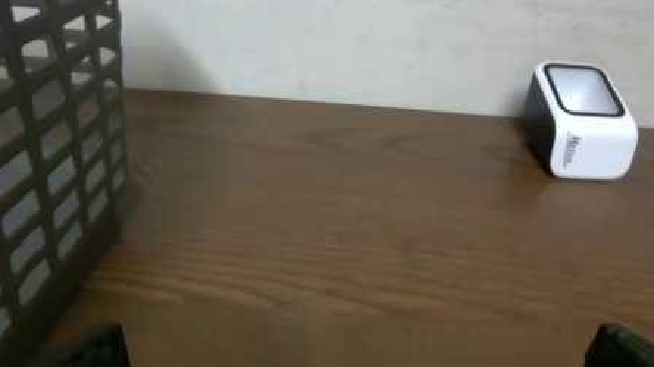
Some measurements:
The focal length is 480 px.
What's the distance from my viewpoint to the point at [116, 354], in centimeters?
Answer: It's about 9.5 cm away.
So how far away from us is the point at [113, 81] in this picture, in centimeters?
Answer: Roughly 34.0 cm from the viewpoint.
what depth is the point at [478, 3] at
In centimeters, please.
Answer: That's 55.3 cm.
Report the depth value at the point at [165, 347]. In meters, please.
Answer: It's roughly 0.302 m from the lens.
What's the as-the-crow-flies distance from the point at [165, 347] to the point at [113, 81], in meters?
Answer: About 0.184 m.
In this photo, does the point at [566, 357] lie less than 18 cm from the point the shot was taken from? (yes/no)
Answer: no
